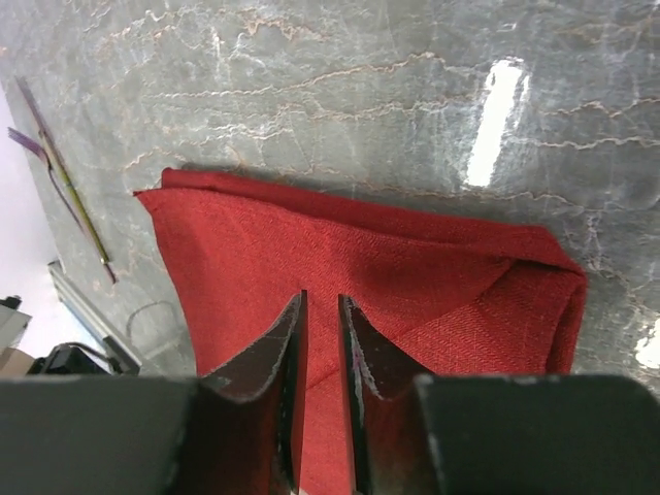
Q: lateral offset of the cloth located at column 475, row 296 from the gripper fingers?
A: Looks like 5.6 centimetres right.
